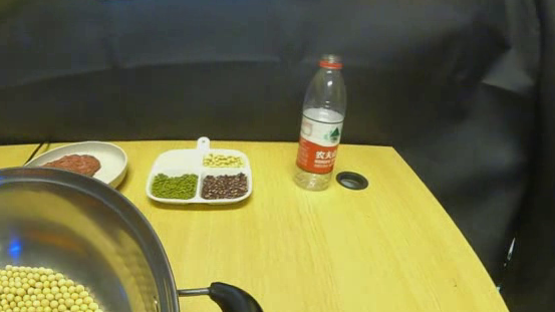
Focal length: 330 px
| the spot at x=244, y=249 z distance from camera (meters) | 0.369 |
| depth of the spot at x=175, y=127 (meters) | 0.624 |
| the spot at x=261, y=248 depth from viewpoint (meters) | 0.372 |
